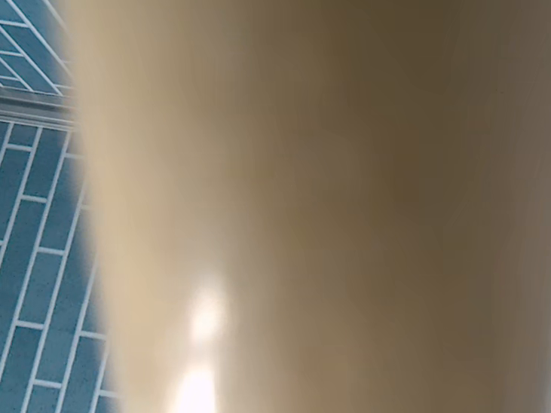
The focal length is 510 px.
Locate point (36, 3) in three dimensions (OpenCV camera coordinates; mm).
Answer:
(-239, -190, 560)

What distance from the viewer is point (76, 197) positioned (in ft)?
2.461

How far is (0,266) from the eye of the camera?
73.2cm

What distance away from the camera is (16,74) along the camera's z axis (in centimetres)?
72.4

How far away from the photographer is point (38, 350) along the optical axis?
692 mm

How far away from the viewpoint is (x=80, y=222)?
0.739 meters

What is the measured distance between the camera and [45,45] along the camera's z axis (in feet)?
2.090

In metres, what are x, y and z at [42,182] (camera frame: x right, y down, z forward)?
(-0.323, -0.028, 0.761)

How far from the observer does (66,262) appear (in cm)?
72.3

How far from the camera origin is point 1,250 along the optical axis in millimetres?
739

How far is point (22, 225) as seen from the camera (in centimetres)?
74.6

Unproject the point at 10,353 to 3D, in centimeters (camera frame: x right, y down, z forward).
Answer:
(-34.0, 18.2, 69.5)
